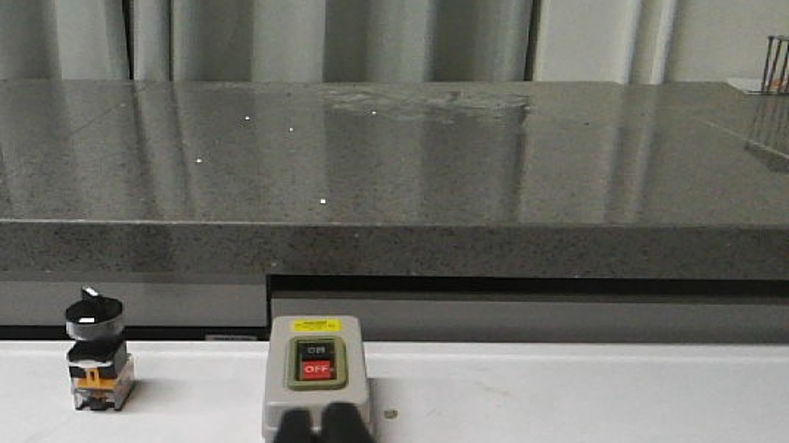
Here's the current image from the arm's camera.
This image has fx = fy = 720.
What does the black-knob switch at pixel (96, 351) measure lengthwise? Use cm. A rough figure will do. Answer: Around 7 cm
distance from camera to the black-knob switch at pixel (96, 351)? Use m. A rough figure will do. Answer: Around 0.43 m
